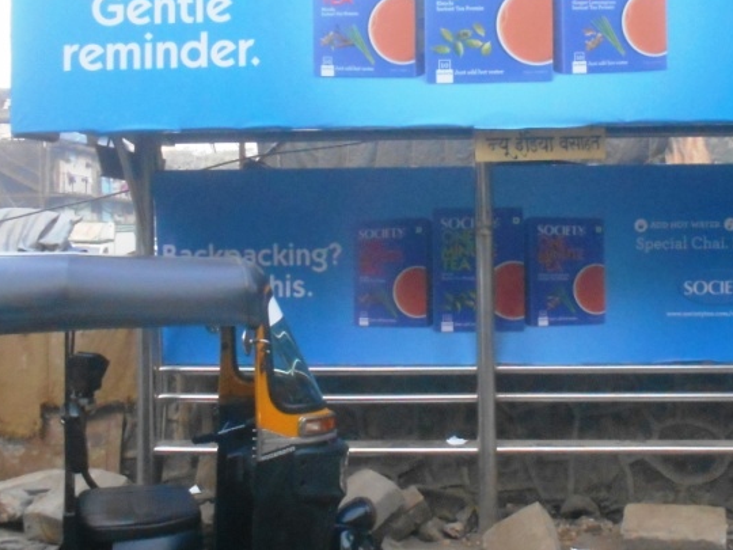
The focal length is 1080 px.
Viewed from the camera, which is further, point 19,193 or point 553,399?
point 19,193

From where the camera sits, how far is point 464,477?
22.5 ft

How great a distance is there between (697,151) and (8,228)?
1337 centimetres

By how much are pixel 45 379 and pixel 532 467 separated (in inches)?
134

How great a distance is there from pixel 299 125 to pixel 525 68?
4.17ft

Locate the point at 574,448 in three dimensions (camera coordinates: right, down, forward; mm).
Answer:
(1213, 1010, 6274)

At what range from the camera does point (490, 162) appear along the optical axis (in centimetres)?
597

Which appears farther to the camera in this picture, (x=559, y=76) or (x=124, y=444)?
(x=124, y=444)

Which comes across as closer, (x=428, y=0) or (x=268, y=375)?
(x=268, y=375)

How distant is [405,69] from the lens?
19.3ft

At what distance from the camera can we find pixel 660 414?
22.1 feet

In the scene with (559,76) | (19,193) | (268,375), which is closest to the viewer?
(268,375)

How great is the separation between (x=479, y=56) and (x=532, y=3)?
1.37ft

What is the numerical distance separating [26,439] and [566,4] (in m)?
4.71

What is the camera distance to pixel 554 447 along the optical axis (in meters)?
6.31

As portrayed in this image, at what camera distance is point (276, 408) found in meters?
4.89

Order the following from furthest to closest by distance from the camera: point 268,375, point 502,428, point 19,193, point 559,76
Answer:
point 19,193
point 502,428
point 559,76
point 268,375

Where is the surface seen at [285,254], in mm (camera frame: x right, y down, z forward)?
(-492, -130, 6792)

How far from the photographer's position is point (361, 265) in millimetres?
6727

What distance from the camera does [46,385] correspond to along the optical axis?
7778mm

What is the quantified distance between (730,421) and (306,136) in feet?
10.5

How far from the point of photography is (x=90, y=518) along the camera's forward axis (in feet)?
16.1

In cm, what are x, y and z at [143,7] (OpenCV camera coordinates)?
(-123, -149, 607)
